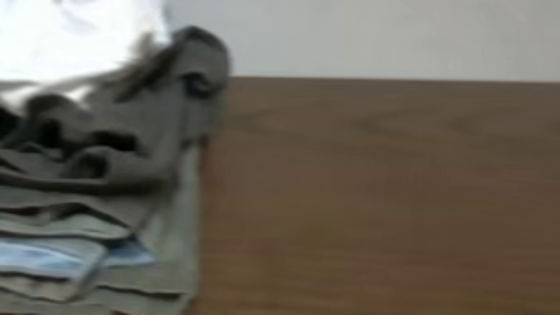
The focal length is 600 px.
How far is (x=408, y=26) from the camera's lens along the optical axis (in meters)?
0.627

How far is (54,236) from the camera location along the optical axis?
310mm

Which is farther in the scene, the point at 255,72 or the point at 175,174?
the point at 255,72

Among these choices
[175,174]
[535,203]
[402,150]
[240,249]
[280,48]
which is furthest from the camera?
[280,48]

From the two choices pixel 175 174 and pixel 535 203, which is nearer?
pixel 175 174

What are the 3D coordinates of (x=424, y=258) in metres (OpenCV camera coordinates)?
(0.092, 0.065, 0.394)

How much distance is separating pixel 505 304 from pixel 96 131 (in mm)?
257

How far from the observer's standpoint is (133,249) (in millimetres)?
340

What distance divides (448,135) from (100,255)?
34.3 cm

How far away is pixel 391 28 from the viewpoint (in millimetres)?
625

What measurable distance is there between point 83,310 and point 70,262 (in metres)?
0.028

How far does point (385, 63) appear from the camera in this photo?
2.114 ft

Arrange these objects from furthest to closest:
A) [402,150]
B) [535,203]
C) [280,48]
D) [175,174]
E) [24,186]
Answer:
[280,48] → [402,150] → [535,203] → [175,174] → [24,186]

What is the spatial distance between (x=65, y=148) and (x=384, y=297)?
0.669 ft

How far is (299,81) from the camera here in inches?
24.46

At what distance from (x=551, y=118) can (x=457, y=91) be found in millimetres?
93

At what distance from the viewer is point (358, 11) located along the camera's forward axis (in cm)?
61.0

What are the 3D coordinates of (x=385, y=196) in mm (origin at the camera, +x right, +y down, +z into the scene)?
(78, 29, 454)

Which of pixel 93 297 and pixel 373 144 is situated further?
pixel 373 144

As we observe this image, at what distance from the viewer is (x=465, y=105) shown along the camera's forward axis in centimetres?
60.7

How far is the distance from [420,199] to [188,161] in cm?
17.4

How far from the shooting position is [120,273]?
325 millimetres

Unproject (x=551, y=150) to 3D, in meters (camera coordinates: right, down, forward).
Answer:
(0.236, -0.006, 0.541)
